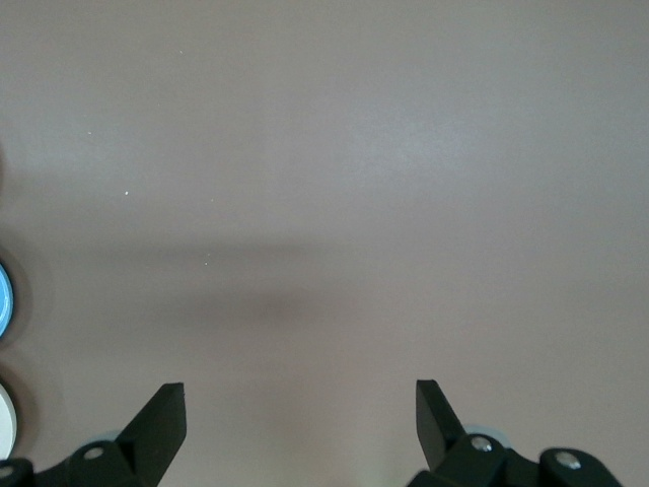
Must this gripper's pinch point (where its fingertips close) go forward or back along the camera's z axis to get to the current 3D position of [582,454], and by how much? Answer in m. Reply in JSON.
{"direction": "back", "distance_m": 0.068}

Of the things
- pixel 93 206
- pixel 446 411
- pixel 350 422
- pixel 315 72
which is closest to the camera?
pixel 446 411

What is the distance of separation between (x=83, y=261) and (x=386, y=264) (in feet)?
1.552

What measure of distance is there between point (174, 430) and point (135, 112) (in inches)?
21.90

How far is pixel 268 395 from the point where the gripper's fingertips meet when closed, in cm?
51.2

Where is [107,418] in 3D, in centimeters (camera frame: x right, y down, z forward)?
(-36.9, 29.2, 65.4)

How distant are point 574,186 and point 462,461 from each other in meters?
0.584

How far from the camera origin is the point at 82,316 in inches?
24.67

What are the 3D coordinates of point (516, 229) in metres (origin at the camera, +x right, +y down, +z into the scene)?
(0.280, -0.023, 0.576)

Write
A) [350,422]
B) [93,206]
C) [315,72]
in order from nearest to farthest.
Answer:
[315,72]
[93,206]
[350,422]

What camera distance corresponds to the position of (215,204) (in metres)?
0.590

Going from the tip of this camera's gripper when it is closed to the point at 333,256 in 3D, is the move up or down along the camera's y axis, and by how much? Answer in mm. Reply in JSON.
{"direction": "up", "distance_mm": 43}

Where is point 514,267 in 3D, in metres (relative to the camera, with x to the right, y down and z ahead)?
(0.281, 0.033, 0.585)

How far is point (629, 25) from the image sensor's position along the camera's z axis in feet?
1.728

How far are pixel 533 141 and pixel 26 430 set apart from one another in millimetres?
936

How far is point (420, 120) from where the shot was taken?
0.558m

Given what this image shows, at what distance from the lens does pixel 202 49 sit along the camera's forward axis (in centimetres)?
55.6

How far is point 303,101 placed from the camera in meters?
0.561

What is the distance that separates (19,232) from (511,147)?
2.482 feet

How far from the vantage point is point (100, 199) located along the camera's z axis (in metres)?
0.595

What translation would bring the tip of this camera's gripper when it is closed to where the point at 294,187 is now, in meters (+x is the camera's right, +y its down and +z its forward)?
(-0.037, -0.145, 0.417)

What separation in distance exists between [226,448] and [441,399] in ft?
2.067

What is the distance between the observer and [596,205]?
566 millimetres

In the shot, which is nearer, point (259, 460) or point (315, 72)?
point (315, 72)

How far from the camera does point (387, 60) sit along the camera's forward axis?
21.56 inches

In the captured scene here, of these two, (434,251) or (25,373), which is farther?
(25,373)

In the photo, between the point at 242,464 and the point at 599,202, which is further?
the point at 242,464
